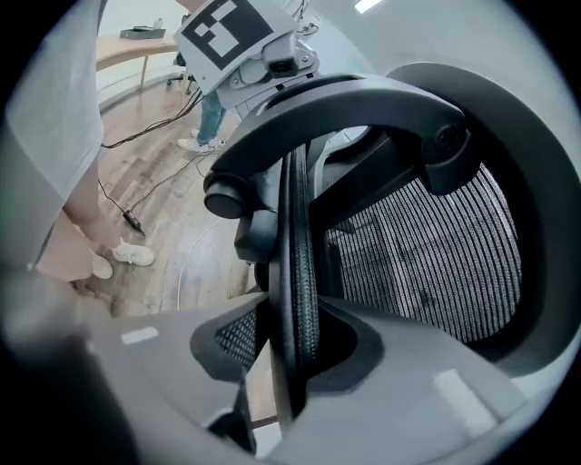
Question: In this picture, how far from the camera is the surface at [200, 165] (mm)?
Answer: 1063mm

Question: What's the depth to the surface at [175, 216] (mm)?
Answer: 804mm

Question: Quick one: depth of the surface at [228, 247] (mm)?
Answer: 993mm

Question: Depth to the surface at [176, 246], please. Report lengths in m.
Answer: 0.748m

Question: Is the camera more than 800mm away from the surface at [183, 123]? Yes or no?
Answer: yes

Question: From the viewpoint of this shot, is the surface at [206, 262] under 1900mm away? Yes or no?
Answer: yes

